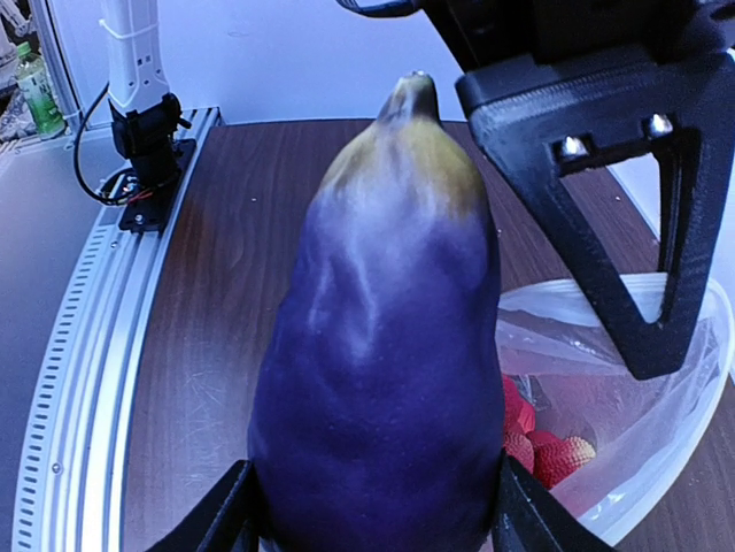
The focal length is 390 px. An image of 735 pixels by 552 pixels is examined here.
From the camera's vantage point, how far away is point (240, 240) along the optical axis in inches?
17.17

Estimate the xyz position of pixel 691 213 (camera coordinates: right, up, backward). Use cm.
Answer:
(7.2, 1.4, -6.7)

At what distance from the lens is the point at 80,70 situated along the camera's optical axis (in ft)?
1.658

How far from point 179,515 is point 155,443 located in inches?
2.69

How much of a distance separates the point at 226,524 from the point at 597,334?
0.328 ft

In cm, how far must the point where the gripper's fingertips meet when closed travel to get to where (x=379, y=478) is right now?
2.7

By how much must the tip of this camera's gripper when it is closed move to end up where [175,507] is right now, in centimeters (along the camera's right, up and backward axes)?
(-16.4, -13.8, -16.0)

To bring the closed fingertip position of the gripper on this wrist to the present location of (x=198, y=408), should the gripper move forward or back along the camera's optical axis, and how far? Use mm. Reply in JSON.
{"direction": "forward", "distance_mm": 217}

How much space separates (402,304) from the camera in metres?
0.067

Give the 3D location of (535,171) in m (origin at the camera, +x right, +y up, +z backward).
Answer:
(0.034, 0.021, -0.075)

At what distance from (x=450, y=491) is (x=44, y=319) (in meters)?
0.483

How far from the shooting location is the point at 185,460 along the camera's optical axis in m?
0.279

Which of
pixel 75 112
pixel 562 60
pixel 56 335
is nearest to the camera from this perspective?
pixel 562 60

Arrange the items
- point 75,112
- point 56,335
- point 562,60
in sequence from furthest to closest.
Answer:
1. point 75,112
2. point 56,335
3. point 562,60

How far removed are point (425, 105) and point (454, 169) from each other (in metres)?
0.018

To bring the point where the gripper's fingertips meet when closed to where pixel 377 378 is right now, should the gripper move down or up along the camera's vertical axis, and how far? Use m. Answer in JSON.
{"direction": "up", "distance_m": 0.036}

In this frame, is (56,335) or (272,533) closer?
(272,533)

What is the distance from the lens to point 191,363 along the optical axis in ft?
1.103

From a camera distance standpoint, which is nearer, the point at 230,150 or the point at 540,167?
the point at 540,167

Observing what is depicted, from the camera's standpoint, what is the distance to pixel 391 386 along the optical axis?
68 mm

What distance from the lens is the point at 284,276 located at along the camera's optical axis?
409 millimetres

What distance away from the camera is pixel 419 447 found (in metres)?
0.069

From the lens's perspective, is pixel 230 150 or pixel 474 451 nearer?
pixel 474 451

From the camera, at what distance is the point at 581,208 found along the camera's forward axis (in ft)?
1.717

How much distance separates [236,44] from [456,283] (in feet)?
2.195

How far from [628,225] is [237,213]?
0.568 meters

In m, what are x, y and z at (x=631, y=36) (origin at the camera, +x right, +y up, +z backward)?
(0.052, 0.048, -0.056)
